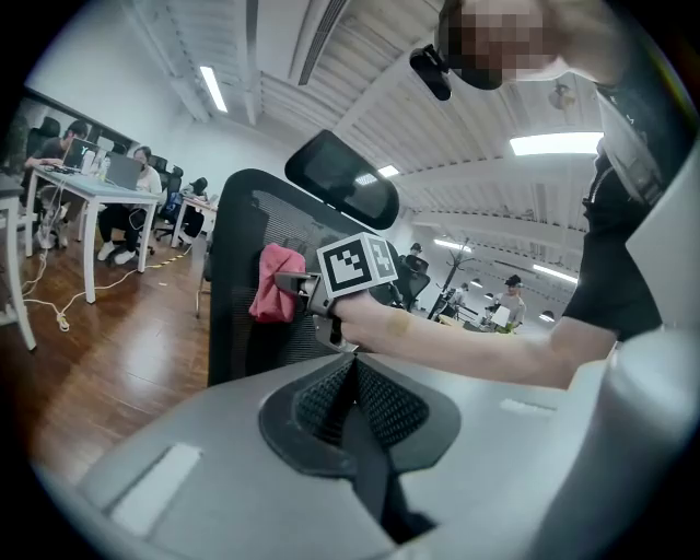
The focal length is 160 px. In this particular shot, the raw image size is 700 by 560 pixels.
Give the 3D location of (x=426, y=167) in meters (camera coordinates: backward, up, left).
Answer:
(-2.518, 1.965, -1.343)

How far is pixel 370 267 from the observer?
186 millimetres

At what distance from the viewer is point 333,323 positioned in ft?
0.737

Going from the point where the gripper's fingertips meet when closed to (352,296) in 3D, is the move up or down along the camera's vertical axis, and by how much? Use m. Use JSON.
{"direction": "up", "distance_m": 0.028}

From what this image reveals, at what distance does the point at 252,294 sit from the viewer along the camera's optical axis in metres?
0.270

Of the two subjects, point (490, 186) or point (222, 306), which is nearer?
point (222, 306)

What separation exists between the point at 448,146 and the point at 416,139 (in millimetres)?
497

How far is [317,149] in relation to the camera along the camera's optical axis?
1.016 feet

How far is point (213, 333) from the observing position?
219 millimetres

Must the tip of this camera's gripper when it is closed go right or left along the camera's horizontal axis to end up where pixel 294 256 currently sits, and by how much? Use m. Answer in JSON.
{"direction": "left", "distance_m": 0.115}

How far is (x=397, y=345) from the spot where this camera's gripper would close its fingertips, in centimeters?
8.2

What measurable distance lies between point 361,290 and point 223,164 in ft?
13.499

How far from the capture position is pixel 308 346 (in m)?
0.348

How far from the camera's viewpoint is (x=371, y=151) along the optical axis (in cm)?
275.8

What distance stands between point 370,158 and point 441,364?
12.681 ft

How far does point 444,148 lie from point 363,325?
2.849 m

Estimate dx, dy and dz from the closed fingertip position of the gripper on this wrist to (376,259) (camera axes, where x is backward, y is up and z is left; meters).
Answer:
(-0.085, 0.073, -0.022)

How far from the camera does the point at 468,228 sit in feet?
10.365

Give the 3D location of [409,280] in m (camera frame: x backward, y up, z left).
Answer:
(-1.902, -0.048, -0.691)

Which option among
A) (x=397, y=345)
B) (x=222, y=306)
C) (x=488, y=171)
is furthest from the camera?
(x=488, y=171)

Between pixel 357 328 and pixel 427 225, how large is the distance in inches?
206.87

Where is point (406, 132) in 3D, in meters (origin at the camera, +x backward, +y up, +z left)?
(-1.907, 2.117, -0.805)

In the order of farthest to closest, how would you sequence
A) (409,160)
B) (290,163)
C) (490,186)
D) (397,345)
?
(409,160) > (490,186) > (290,163) > (397,345)

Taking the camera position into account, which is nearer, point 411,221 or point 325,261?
point 325,261

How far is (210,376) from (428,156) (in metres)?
3.283

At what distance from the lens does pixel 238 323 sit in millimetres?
251

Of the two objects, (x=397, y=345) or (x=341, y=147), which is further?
(x=341, y=147)
